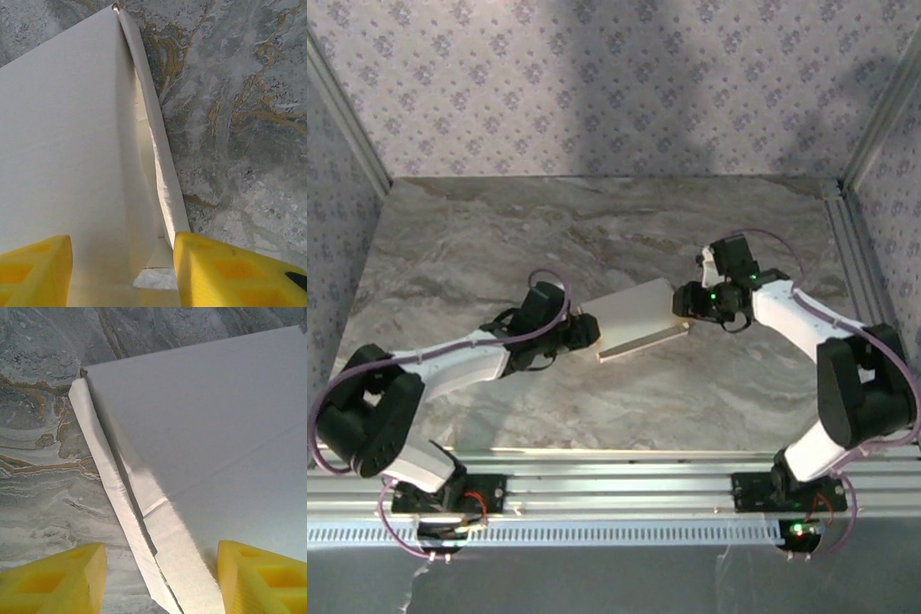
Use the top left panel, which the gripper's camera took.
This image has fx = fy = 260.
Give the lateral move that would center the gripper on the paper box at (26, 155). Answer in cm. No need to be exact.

left: 5 cm

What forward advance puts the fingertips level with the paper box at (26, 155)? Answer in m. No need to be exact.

0.06 m

